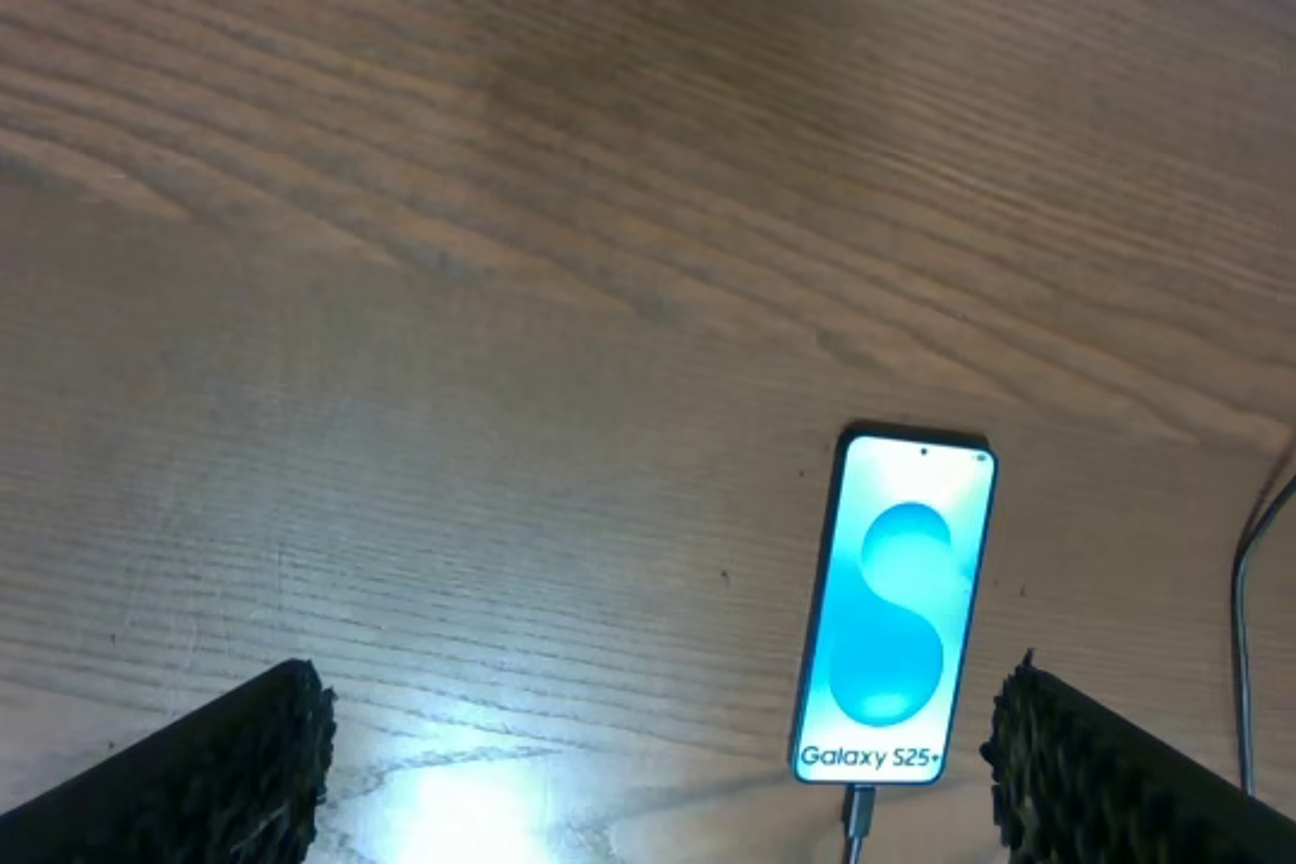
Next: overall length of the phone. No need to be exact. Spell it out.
Sixteen centimetres
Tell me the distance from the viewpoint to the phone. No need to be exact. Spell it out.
Thirty-four centimetres
